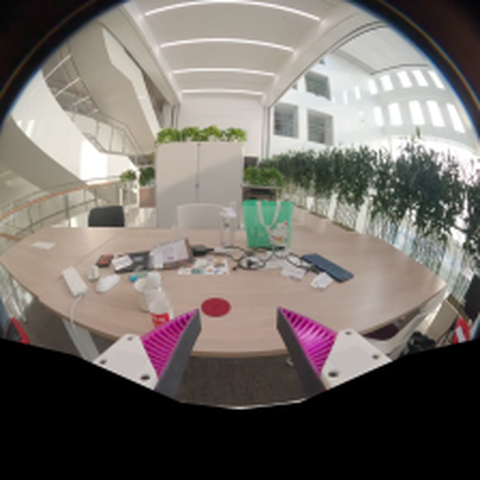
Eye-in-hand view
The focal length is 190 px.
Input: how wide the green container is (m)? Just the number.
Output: 0.233
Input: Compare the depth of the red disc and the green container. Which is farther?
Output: green container
